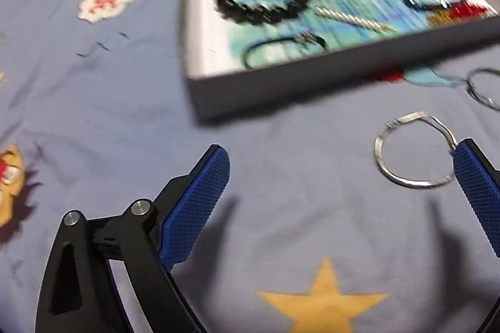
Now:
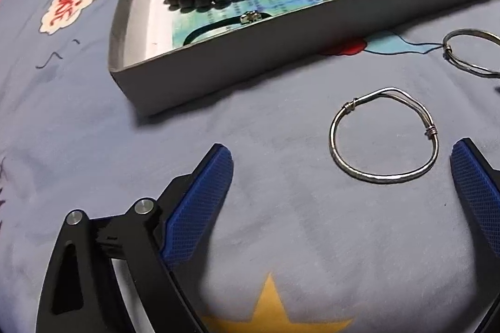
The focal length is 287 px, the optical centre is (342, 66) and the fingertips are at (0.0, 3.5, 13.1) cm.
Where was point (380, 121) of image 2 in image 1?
[415, 139]
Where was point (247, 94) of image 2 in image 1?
[306, 109]
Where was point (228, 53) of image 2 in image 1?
[292, 74]
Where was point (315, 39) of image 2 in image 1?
[366, 67]
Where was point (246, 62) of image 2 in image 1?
[308, 82]
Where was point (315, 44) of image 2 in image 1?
[365, 71]
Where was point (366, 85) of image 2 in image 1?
[405, 110]
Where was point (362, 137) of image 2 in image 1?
[401, 151]
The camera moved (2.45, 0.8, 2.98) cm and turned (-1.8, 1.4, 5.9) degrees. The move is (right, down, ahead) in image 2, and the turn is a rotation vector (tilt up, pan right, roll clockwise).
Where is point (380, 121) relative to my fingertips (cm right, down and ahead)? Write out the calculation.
Match in image 1: (415, 139)
Lens distortion: too large to triangulate
Depth ≈ 12.8 cm
Right of the camera = (x - centre x) * depth / focal length = (380 - 342) * 12.8 / 287 = 1.7 cm
Down from the camera = (y - centre y) * depth / focal length = (121 - 66) * 12.8 / 287 = 2.5 cm
Offset = (right, down, depth) - fingertips = (1.7, 2.5, 12.8) - (0.0, 3.5, 13.1) = (1.7, -1.0, -0.3) cm
Is that point where the fingertips would close? maybe
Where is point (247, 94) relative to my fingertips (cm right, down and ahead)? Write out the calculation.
Match in image 1: (306, 109)
Lens distortion: small
With the camera's turn undone = (306, 109) rotated by (1.8, -1.4, -5.9) degrees = (303, 104)
Parallax in x = 303 - 247 = 56 px
Pixels from centre = 303 - 342 = -39 px
Depth = (focal length * move right - pixels from centre * move ahead) / parallax = (287 * 2.45 - (-39) * 2.98) / 56 = (703.15 - (-116.22)) / 56 = 819.37 / 56 = 14.6 cm
Right of the camera ≈ -5.0 cm
Down from the camera ≈ 1.5 cm
Offset = (right, down, depth) - fingertips = (-5.0, 1.5, 14.6) - (0.0, 3.5, 13.1) = (-5.0, -2.0, 1.5) cm
Is that point where the fingertips would close? no
